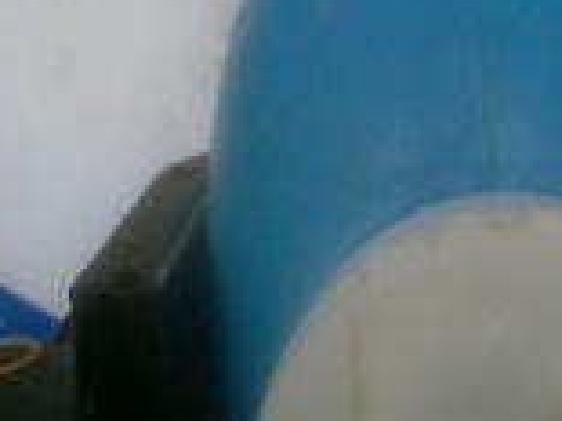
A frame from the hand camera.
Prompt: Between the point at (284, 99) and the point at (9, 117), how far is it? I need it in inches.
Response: approximately 11.9 inches

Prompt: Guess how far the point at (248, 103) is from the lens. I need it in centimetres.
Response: approximately 8.6 centimetres

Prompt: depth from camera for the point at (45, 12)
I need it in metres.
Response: approximately 0.345 metres

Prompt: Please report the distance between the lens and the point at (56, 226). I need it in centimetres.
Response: approximately 36.1 centimetres

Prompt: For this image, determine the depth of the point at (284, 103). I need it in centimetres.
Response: approximately 8.1 centimetres

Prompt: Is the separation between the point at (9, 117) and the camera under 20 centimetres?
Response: nope

